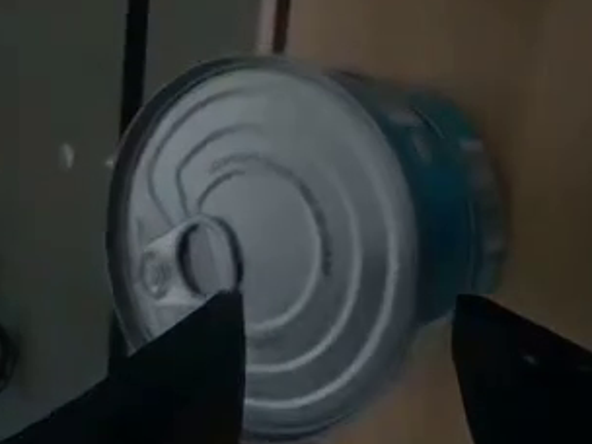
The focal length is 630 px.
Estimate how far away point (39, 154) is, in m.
1.71
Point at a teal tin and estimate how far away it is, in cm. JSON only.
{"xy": [281, 267], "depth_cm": 13.1}
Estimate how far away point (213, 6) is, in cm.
135.2
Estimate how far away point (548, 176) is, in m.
0.17
